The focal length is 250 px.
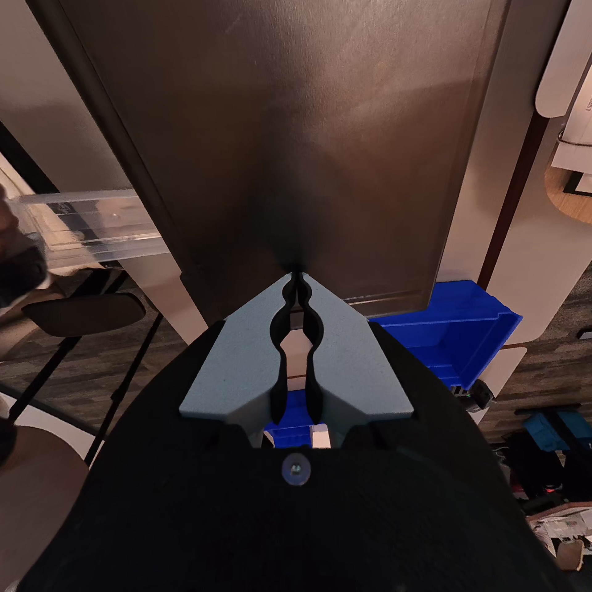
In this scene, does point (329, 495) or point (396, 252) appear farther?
point (396, 252)

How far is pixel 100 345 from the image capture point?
168.8cm

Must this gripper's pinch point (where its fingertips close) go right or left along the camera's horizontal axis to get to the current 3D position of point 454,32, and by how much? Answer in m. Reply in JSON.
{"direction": "right", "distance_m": 0.056}

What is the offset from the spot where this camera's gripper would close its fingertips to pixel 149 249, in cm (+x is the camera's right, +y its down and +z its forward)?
(-15.5, -3.5, 11.1)

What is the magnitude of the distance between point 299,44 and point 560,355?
108.22 inches

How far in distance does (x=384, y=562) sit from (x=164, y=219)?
0.482 ft

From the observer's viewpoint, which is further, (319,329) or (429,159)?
(429,159)

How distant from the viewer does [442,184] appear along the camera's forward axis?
0.12 metres

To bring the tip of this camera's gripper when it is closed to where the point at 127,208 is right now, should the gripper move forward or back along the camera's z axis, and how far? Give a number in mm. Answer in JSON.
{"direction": "forward", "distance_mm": 92}

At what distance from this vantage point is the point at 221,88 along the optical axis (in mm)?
95

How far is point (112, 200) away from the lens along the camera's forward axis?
0.777ft

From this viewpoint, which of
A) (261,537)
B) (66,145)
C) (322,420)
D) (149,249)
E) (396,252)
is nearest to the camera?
(261,537)

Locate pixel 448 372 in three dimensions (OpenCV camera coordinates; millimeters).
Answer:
(315, 157, 512)

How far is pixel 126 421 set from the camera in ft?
0.20

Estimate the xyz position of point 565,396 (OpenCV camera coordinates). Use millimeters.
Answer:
(2535, 951, 2338)

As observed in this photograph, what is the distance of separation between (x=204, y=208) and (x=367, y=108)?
8.6 centimetres

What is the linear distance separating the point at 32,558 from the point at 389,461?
11.63 inches

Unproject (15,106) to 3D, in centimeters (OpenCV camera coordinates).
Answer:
(-29.7, -20.1, 26.3)

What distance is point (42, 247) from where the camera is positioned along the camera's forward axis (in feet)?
0.58

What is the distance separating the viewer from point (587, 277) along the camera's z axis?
4.556 feet

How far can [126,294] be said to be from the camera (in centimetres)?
48.7

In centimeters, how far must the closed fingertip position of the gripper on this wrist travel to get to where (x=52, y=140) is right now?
34.9

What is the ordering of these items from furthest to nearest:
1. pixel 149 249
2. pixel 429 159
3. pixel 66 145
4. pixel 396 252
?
pixel 66 145, pixel 149 249, pixel 396 252, pixel 429 159

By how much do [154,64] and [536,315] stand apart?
2.277 ft

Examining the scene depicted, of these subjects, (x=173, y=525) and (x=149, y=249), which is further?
(x=149, y=249)

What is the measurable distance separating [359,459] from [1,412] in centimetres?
31.1

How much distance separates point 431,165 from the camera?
116 mm
